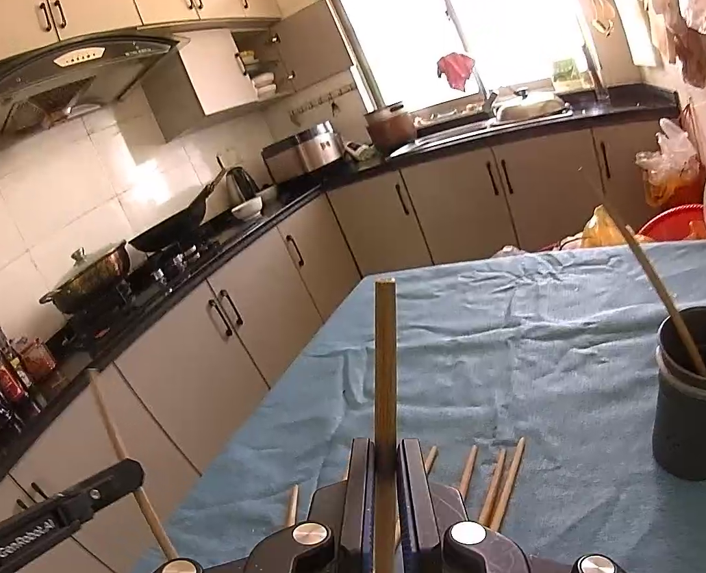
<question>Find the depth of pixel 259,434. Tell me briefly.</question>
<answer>Measured from the camera, pixel 259,434 is 45.5 cm away.</answer>
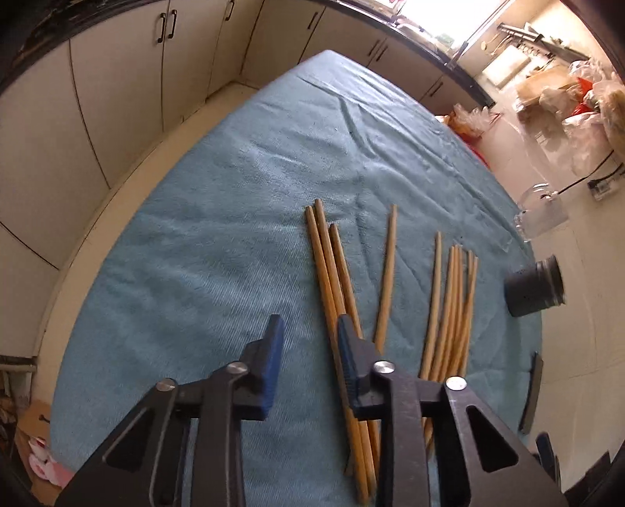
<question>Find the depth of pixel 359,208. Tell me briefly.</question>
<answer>Measured from the camera, pixel 359,208 is 20.9 cm away.</answer>
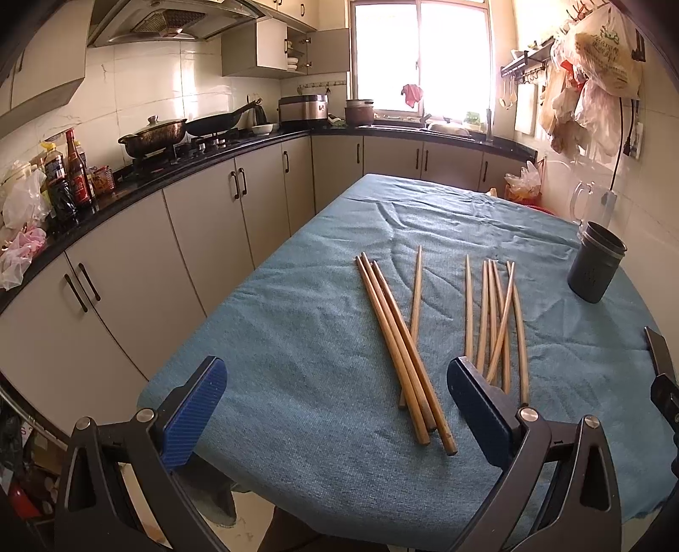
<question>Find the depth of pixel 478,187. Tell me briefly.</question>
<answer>Measured from the camera, pixel 478,187 is 133.3 cm away.</answer>
